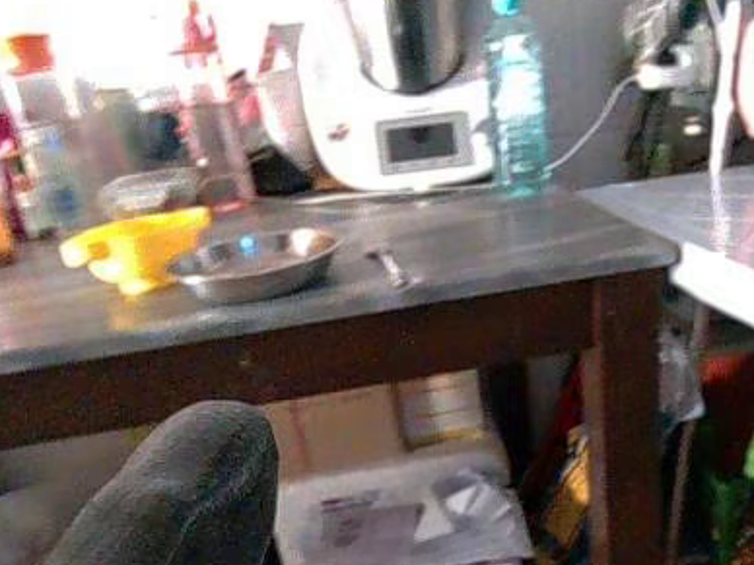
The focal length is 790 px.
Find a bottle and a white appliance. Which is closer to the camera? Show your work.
Bottle: at (512, 47), depth ≈ 88.6 cm
White appliance: at (383, 140), depth ≈ 100.7 cm
Comparison: 88.6 < 100.7
Answer: bottle
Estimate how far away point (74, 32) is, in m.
1.119
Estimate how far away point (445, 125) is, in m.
1.014
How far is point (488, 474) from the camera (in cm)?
122.8
